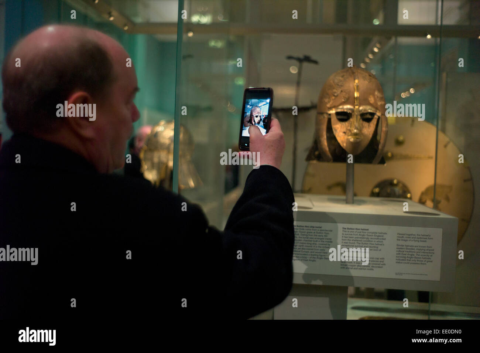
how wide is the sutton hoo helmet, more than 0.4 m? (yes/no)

No

